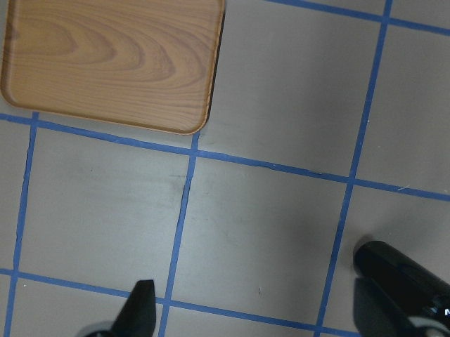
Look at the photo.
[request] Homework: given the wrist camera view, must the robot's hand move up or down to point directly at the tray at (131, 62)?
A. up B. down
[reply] A. up
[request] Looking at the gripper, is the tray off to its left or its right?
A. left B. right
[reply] A. left
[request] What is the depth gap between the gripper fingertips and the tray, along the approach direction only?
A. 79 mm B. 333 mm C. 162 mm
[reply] B. 333 mm
